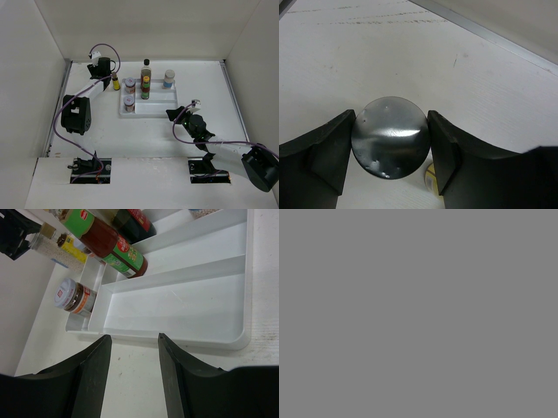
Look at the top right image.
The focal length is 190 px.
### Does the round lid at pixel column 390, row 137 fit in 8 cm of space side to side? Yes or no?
Yes.

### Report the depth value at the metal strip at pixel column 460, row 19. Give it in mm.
Close to 345 mm.

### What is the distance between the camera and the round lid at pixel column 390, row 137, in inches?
Close to 5 in.

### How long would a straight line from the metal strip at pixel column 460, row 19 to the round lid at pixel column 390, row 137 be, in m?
Best guess: 0.29 m.

